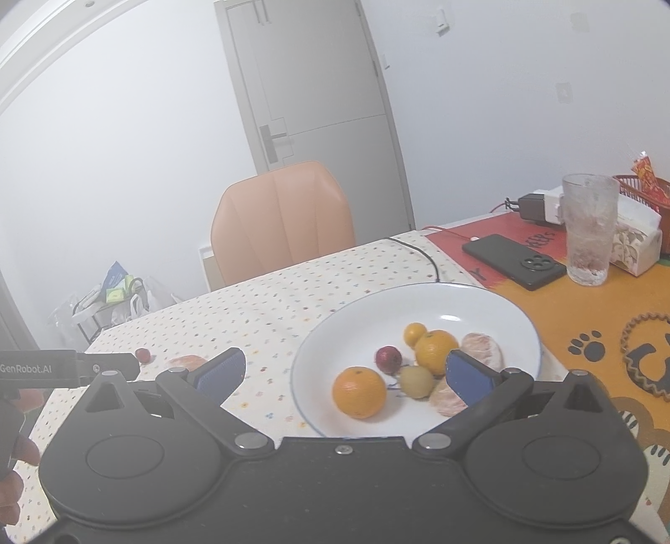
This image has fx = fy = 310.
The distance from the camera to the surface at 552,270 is 33.6 cm.
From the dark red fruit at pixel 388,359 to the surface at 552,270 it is 25.4 cm.
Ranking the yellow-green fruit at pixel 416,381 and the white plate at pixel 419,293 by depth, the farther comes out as the white plate.
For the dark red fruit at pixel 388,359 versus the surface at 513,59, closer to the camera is the dark red fruit at pixel 388,359.
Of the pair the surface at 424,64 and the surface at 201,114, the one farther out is the surface at 201,114.
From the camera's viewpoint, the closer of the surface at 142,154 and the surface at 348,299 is the surface at 348,299.
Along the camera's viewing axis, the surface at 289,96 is 161.6 cm out.
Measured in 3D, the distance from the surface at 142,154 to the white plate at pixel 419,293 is 199.1 cm.
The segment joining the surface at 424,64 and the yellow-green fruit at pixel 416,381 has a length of 141.0 cm.
